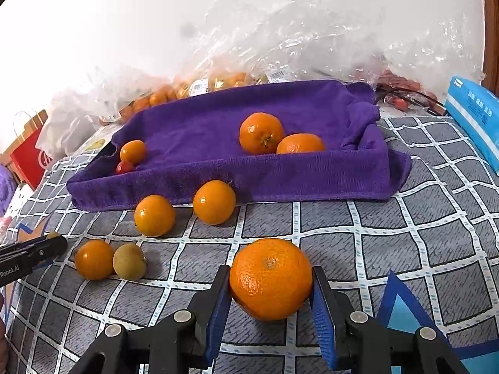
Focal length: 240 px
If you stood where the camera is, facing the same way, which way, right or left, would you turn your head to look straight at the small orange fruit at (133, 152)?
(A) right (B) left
B
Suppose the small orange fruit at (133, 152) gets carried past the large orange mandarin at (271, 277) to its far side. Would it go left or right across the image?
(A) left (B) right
B
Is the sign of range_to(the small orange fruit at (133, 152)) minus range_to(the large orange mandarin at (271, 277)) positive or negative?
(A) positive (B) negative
A
